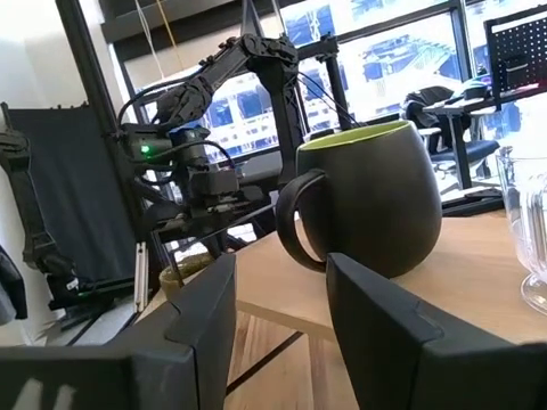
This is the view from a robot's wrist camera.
Measure how far the point at (72, 89) and the green mug located at (369, 199) are from each other. [meters]
3.68 meters
How far is the point at (97, 317) located from the point at (512, 253), in meters?
3.55 meters
Estimate how far from the lens the green mug located at (369, 199) is. [meters]
0.25 meters
What's the z-distance of the point at (72, 89) from the camera, in meters?
3.22 meters
I'd like the distance from the camera to the point at (97, 317). [meters]
3.21 meters
distance camera the point at (24, 60)
[meters]
3.14 meters
Please tell me the depth of the point at (486, 160) as seen from the camera. [meters]
3.26 meters
